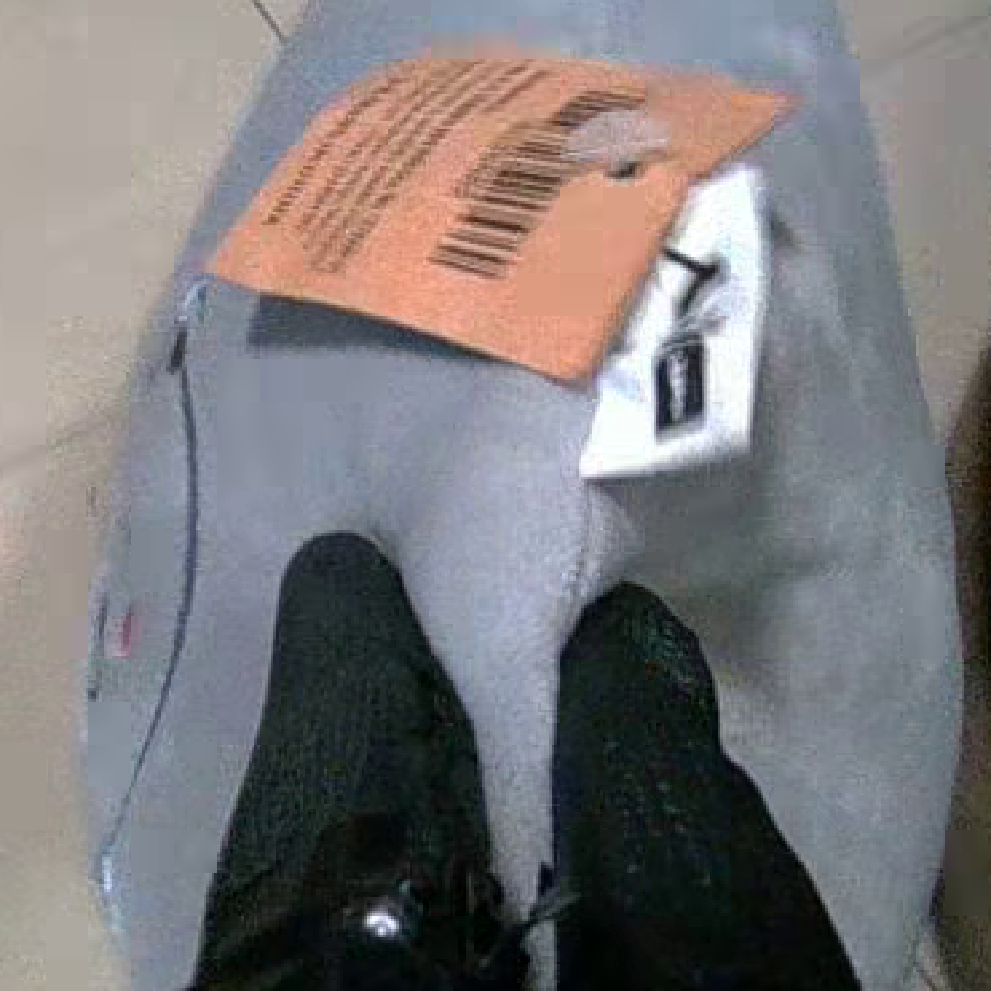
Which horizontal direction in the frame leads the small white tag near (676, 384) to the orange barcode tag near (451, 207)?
left
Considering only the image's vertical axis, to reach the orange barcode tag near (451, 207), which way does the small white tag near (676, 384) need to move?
up
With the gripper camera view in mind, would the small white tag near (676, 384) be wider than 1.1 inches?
No.
